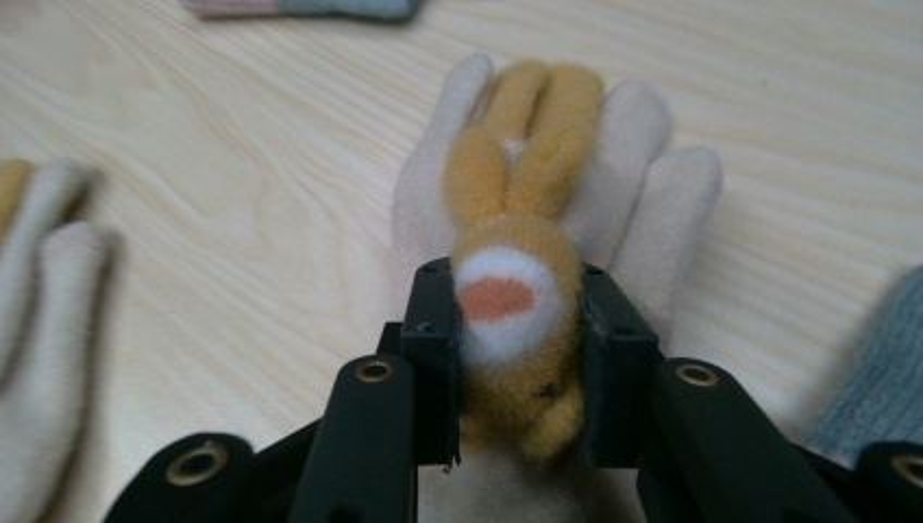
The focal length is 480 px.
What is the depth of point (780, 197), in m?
0.144
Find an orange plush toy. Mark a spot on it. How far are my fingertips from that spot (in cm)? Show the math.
Where the fingertips would meet: pixel (498, 288), depth ≈ 11.2 cm
Orange plush toy: pixel (521, 153), depth ≈ 11.1 cm
Forward = object depth − fingertip depth = 11.1 − 11.2 = -0.1 cm
Right of the fingertips ≈ 0.5 cm
Down from the fingertips ≈ -3.2 cm
Total distance = √(forward² + right² + down²) = √((-0.1)² + 0.5² + (-3.2)²) = 3.2 cm
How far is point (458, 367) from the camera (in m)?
0.081
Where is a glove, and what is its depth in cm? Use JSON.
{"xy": [53, 256], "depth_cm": 15.7}
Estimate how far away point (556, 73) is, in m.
0.140
